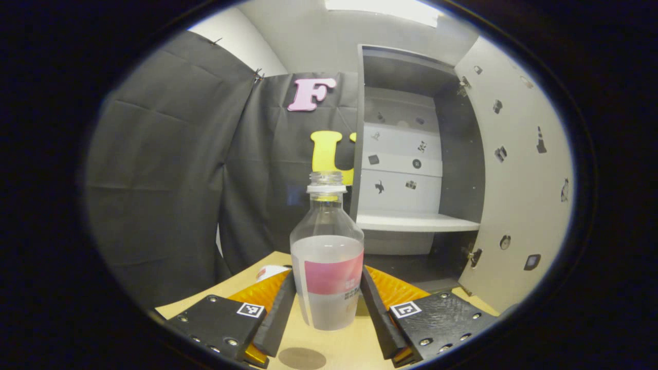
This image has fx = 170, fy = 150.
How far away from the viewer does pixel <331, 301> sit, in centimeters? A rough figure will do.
10 centimeters
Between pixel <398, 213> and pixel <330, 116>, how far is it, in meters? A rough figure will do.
0.91 meters
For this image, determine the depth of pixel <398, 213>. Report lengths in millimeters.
685 millimeters
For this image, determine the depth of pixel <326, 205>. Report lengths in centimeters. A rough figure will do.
12 centimeters
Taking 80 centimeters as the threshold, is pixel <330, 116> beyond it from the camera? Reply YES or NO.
YES
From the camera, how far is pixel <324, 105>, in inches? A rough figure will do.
45 inches
